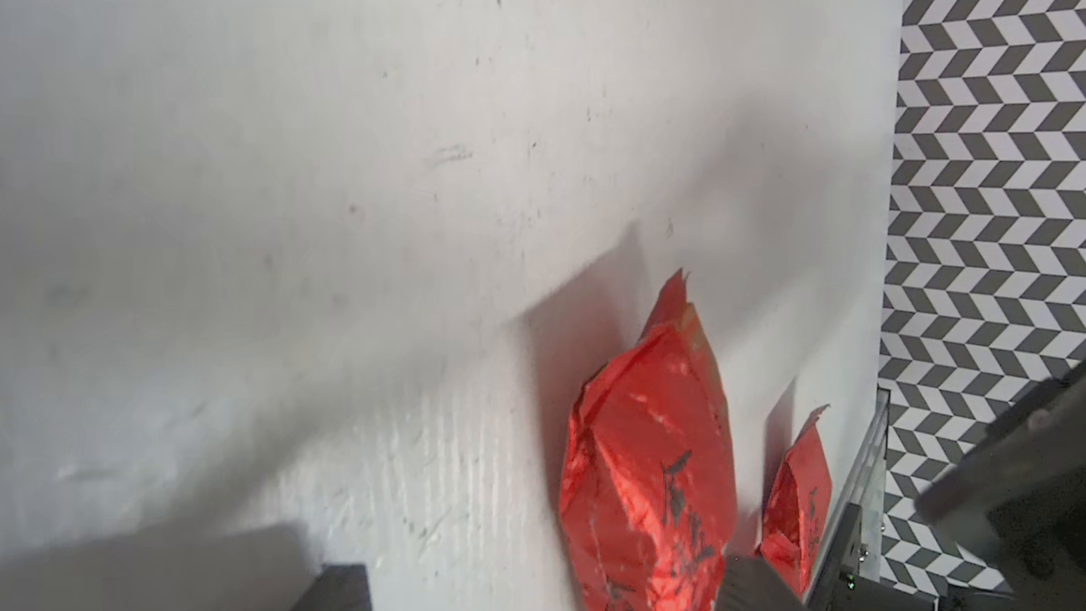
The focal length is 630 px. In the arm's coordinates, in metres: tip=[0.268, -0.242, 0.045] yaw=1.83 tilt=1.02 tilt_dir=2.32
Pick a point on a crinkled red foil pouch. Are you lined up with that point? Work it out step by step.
Crinkled red foil pouch: pixel (647, 505)
Spot straight below the gripper: (390, 522)
Offset right in the picture ≈ 0.046 m
Offset up in the picture ≈ -0.007 m (measured in the arm's xy plane; from this camera angle, the point appears above the landing spot)
Picture right, in the arm's axes = (cos(yaw), sin(yaw)) = (cos(1.83), sin(1.83)) = (-0.256, 0.967)
Picture up, in the arm's axes = (-sin(yaw), cos(yaw)) = (-0.967, -0.256)
Move = offset right × picture right + offset up × picture up = 0.046 × (-0.256, 0.967) + (-0.007) × (-0.967, -0.256) = (-0.005, 0.046) m
New position = tip + move = (0.268, -0.242) + (-0.005, 0.046) = (0.263, -0.196) m
Length of the move = √((-0.005)² + 0.046²) = 0.046 m
Lined up (within 0.02 m)? 0.046 ≥ 0.02, so no
